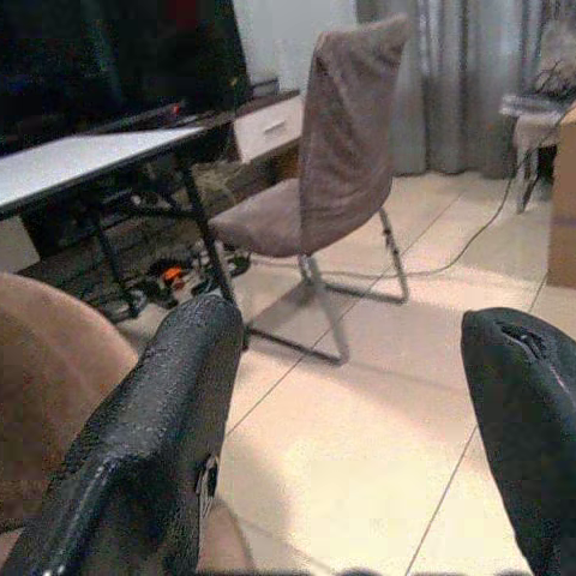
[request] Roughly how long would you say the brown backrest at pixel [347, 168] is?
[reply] about 19.1 inches
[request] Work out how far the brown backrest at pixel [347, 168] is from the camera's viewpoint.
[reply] about 46.0 inches
